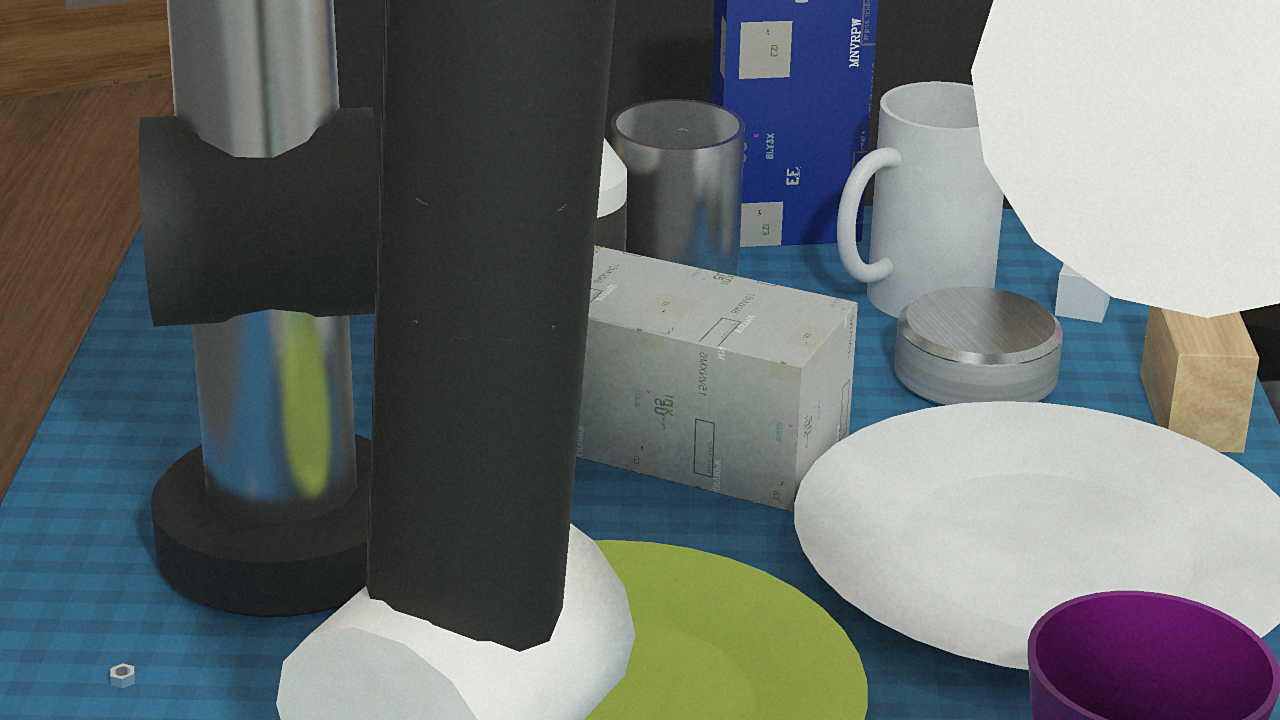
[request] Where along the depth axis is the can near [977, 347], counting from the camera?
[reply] 115.7 centimeters, roughly.
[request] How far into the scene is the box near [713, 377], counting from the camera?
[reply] Roughly 106.7 centimeters from the viewpoint.
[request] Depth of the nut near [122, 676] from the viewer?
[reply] 94.9 centimeters.
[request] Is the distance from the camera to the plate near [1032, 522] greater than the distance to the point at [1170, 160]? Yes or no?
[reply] yes
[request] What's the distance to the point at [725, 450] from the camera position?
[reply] Roughly 108.2 centimeters.
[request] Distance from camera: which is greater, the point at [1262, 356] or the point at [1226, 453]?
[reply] The point at [1262, 356] is the more distant one.
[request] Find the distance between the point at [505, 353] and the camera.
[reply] Estimated at 65.1 centimeters.
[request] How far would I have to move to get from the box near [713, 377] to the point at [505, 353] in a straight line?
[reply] They're about 42.2 centimeters apart.
